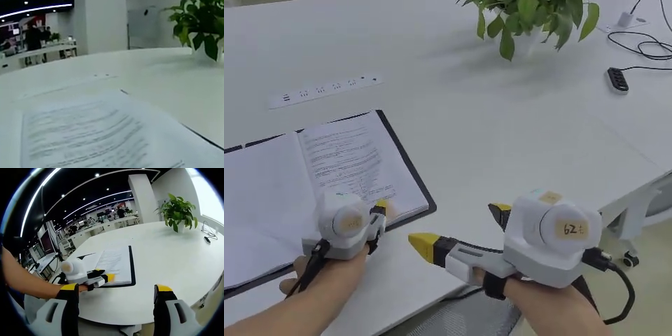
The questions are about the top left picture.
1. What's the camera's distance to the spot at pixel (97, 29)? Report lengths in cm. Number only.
272.2
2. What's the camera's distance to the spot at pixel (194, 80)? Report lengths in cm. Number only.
40.7
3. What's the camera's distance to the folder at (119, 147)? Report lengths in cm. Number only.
16.4
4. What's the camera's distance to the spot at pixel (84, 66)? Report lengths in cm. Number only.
68.4
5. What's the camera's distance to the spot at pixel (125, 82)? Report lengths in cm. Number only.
42.0
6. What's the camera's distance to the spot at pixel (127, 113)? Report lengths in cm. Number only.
23.6
